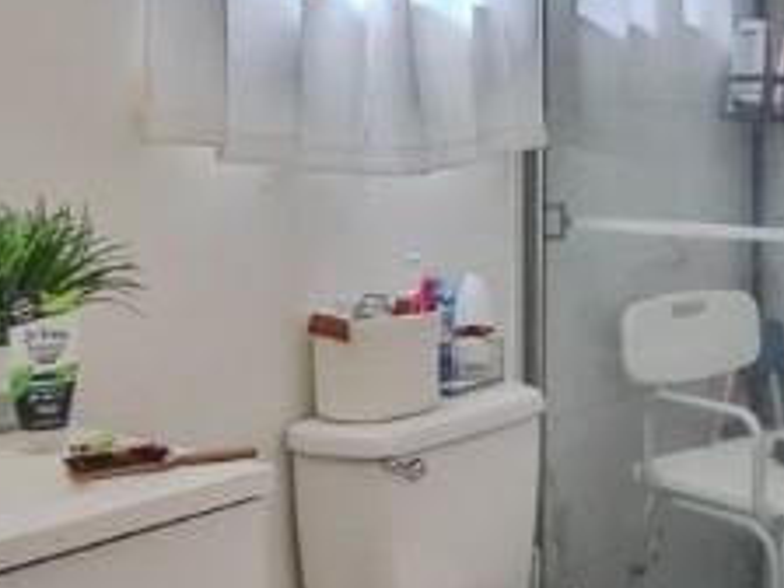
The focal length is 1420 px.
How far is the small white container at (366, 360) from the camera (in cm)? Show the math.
Opposite edges: (309, 366), (439, 366)
True span ≈ 19.2 cm
Apparent span = 439 - 309 = 130 px
Depth = focal length × true span / apparent span = 1420 × 19.2 / 130 = 209.7 cm
